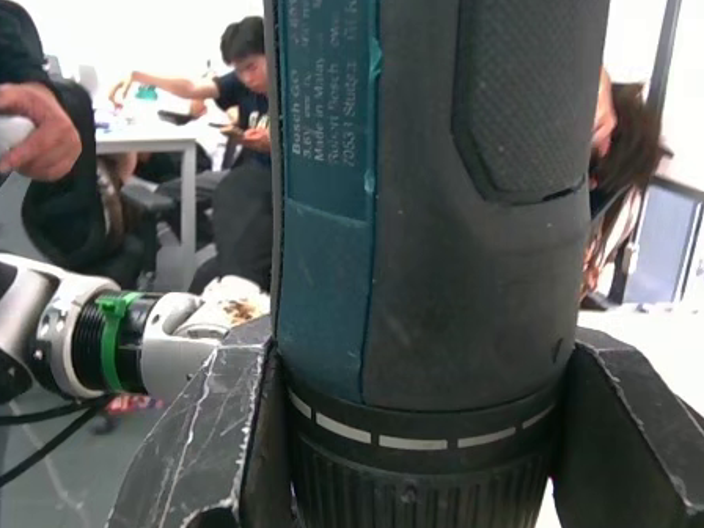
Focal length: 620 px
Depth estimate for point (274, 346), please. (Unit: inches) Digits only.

3.2

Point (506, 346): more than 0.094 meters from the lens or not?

no

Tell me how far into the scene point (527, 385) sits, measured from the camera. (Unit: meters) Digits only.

0.072

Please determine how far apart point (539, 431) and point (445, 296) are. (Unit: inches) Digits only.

1.0

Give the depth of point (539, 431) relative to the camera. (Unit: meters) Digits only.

0.077

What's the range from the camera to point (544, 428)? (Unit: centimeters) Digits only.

7.8

